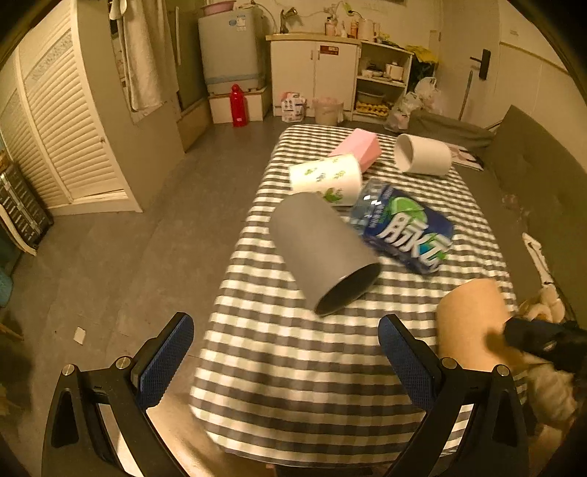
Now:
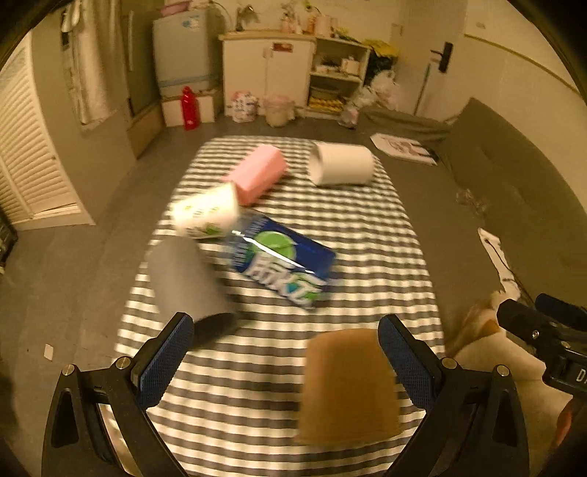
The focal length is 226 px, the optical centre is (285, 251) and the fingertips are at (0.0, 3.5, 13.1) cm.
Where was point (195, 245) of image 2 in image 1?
[327, 205]
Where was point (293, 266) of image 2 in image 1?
[426, 227]
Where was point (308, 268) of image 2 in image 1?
[438, 230]
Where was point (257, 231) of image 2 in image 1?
[389, 196]
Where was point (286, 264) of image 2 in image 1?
[421, 225]
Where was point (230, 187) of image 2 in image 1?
[352, 156]
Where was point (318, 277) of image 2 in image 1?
[448, 238]
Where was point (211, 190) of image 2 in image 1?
[328, 159]
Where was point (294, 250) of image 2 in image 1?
[424, 214]
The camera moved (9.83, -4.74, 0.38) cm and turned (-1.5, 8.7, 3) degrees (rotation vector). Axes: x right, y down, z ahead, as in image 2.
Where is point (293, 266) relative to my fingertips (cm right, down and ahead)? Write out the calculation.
Same point in image 1: (426, 227)
Lens distortion: too large to triangulate
Depth: about 19.9 cm
Right of the camera = (x - centre x) * depth / focal length = (293 - 285) * 19.9 / 226 = 0.7 cm
Down from the camera = (y - centre y) * depth / focal length = (266 - 251) * 19.9 / 226 = 1.3 cm
From the fingertips = (right, down, depth) - fingertips = (0.7, 1.3, 19.9) - (0.0, 3.5, 13.1) = (0.7, -2.2, 6.8) cm
Is that point where the fingertips would close? no
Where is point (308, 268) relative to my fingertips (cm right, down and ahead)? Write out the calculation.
Same point in image 1: (438, 230)
Lens distortion: too large to triangulate
Depth: about 19.8 cm
Right of the camera = (x - centre x) * depth / focal length = (308 - 285) * 19.8 / 226 = 2.0 cm
Down from the camera = (y - centre y) * depth / focal length = (268 - 251) * 19.8 / 226 = 1.5 cm
From the fingertips = (right, down, depth) - fingertips = (2.0, 1.5, 19.8) - (0.0, 3.5, 13.1) = (2.0, -2.0, 6.7) cm
Is that point where the fingertips would close? no
